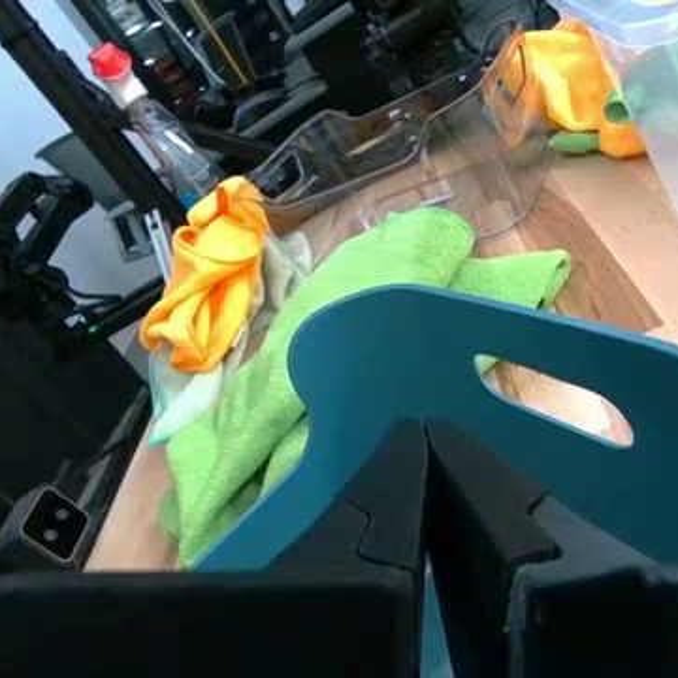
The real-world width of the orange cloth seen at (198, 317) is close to 0.081 meters.
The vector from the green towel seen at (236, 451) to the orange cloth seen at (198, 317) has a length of 0.245 meters.
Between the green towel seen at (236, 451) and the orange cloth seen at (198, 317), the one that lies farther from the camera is the orange cloth.
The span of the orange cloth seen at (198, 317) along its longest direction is 0.182 meters.
